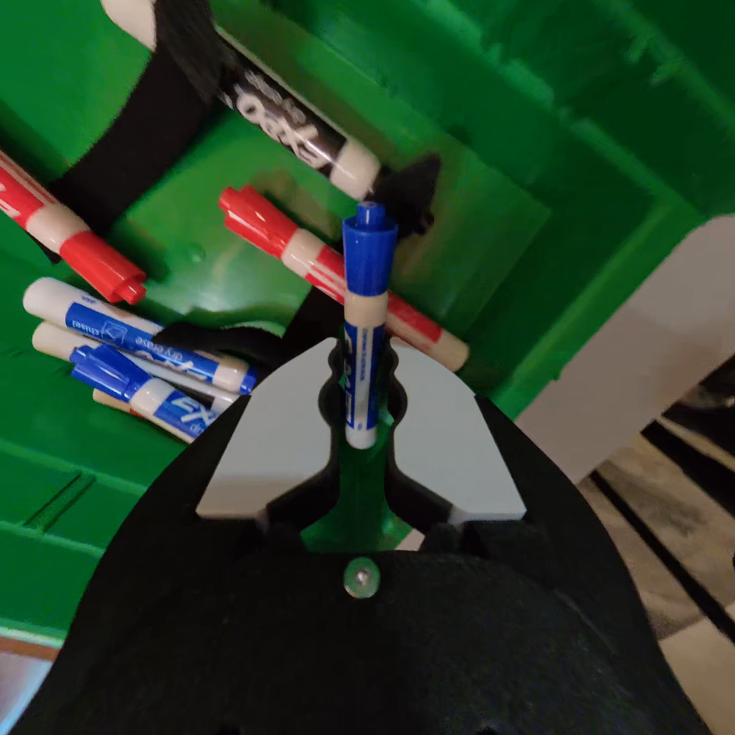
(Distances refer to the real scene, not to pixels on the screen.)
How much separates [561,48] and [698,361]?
18.8 cm

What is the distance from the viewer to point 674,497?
3.960 ft

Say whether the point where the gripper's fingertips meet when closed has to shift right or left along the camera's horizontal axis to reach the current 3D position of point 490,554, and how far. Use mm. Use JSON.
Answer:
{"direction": "right", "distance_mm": 24}

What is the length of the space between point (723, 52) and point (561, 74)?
29mm

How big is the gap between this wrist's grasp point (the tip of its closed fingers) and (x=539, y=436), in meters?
0.131

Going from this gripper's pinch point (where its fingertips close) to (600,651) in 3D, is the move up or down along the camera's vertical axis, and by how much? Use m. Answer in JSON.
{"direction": "down", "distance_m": 0.048}

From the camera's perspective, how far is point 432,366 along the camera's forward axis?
10.9cm

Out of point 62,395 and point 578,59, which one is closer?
point 578,59

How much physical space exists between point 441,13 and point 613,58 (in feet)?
0.130

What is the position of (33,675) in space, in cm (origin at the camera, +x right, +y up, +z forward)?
(-26.5, -24.4, 24.5)

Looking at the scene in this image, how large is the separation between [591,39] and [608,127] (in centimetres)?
2.5

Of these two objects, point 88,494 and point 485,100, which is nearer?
point 485,100

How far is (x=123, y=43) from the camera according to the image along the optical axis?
10.9 cm

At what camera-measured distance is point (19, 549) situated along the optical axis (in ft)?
0.357

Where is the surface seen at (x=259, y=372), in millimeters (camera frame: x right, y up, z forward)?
(-54, -3, 155)

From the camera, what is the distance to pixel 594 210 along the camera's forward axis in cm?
11.2

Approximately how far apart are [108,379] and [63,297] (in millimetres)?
41

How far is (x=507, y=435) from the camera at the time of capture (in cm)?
8.2

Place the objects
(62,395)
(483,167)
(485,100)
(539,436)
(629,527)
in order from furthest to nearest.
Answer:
(629,527)
(539,436)
(62,395)
(483,167)
(485,100)

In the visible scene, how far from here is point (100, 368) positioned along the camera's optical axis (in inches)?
5.14

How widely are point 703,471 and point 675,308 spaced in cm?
34.5

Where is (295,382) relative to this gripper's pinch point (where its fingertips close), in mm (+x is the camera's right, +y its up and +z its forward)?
(-22, -14, -43)

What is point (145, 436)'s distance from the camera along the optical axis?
0.520 feet

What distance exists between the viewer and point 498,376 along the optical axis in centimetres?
12.4

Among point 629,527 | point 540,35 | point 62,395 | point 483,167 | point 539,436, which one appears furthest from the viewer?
point 629,527

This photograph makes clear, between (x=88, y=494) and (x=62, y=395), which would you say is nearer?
(x=88, y=494)

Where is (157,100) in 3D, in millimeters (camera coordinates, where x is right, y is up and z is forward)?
(-74, 93, 108)
